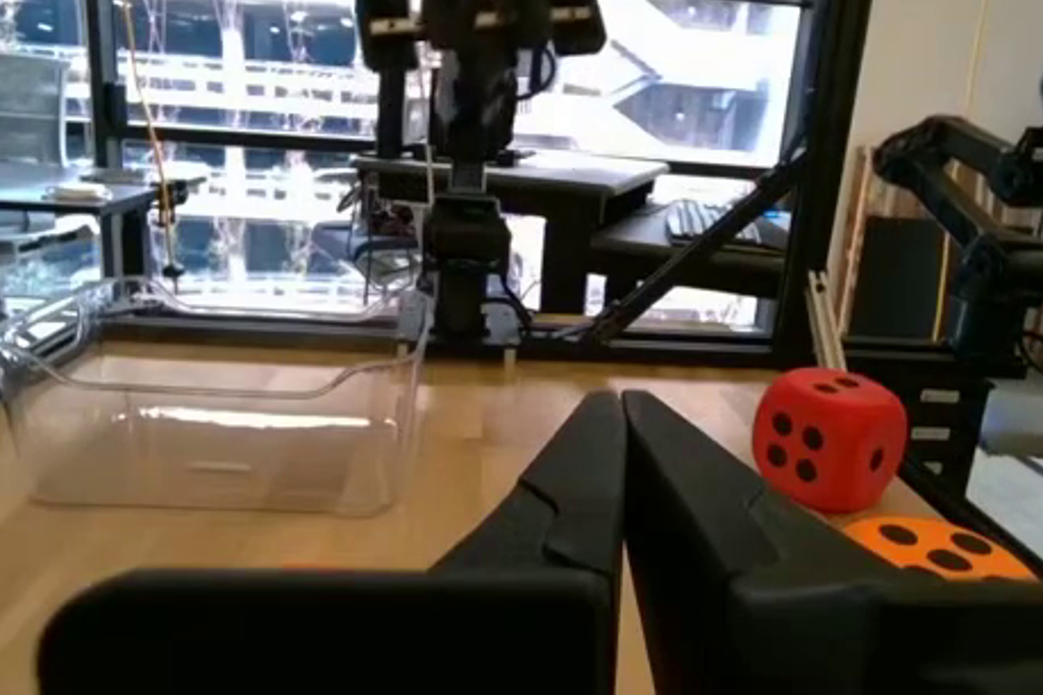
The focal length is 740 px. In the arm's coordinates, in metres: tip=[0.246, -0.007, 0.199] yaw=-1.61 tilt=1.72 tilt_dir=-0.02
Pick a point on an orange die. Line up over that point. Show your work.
Orange die: at (923, 543)
Where the gripper would land: below the image
Error right in the image ≈ 0.174 m
Error up in the image ≈ 0.205 m
Image right, in the arm's axes = (cos(yaw), sin(yaw)) = (cos(-1.61), sin(-1.61)) = (-0.039, -0.999)
Image up, in the arm's axes = (-sin(yaw), cos(yaw)) = (0.999, -0.039)
Move = error right × image right + error up × image up = 0.174 × (-0.039, -0.999) + 0.205 × (0.999, -0.039) = (0.198, -0.182) m
Goal = tip + move = (0.246, -0.007) + (0.198, -0.182) = (0.444, -0.189) m
Length of the move = √(0.198² + (-0.182)²) = 0.269 m
Lined up already (within 0.02 m)? 0.269 ≥ 0.02, so no
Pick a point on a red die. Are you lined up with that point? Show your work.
Red die: at (828, 437)
Where the gripper would land: below the image
Error right in the image ≈ 0.193 m
Error up in the image ≈ 0.368 m
Image right, in the arm's axes = (cos(yaw), sin(yaw)) = (cos(-1.61), sin(-1.61)) = (-0.039, -0.999)
Image up, in the arm's axes = (-sin(yaw), cos(yaw)) = (0.999, -0.039)
Move = error right × image right + error up × image up = 0.193 × (-0.039, -0.999) + 0.368 × (0.999, -0.039) = (0.360, -0.207) m
Goal = tip + move = (0.246, -0.007) + (0.360, -0.207) = (0.606, -0.214) m
Length of the move = √(0.360² + (-0.207)²) = 0.415 m
Lined up (within 0.02 m)? 0.415 ≥ 0.02, so no
